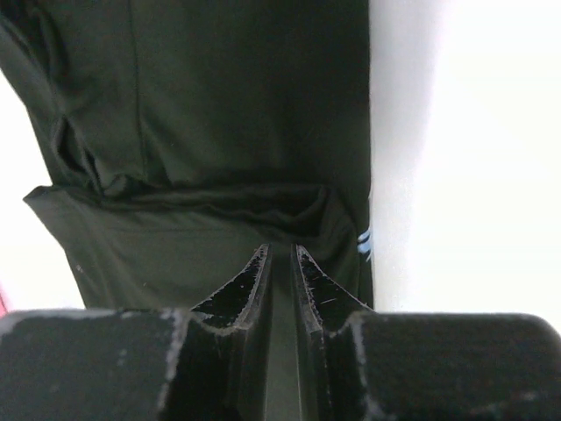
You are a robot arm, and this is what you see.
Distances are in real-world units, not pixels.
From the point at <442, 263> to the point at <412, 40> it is 89 mm.
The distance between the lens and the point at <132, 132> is 179 mm.
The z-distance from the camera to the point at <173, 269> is 207 mm.
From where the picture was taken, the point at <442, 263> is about 144 mm away.
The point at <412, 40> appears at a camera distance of 121 mm.
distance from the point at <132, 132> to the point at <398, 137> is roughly 132 mm
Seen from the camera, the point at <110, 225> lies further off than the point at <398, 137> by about 76 mm.
